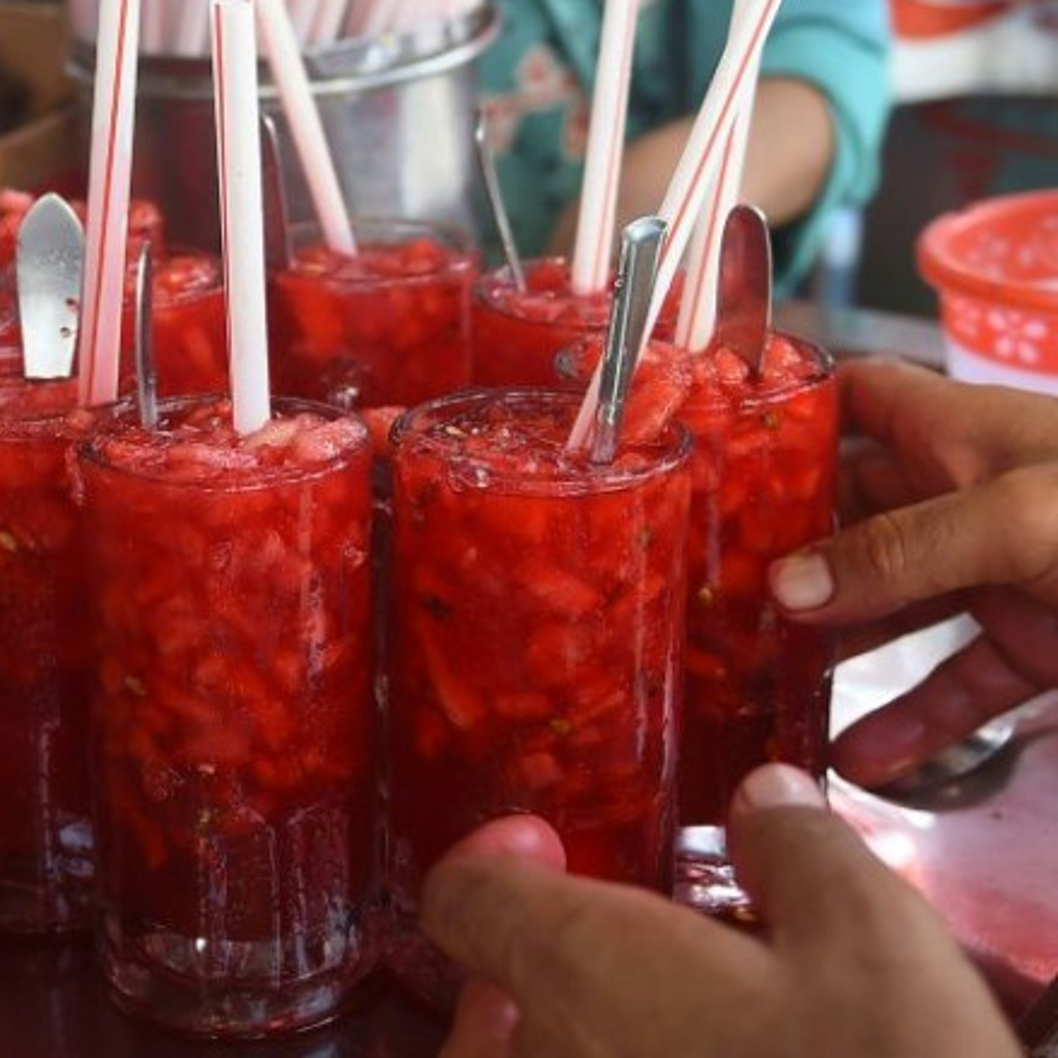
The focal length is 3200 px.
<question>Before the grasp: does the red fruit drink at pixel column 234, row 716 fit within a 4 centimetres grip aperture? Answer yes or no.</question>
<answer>No</answer>
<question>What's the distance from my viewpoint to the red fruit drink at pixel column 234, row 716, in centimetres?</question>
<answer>71 centimetres, roughly.</answer>
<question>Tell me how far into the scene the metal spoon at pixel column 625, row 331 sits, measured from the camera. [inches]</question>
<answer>27 inches.</answer>
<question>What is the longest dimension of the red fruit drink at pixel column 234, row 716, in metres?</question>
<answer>Roughly 0.14 metres at its longest.</answer>
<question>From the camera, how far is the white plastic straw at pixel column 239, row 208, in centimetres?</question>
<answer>The depth is 69 centimetres.</answer>
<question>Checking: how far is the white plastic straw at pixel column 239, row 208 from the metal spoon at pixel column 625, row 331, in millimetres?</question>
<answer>My estimate is 87 millimetres.</answer>
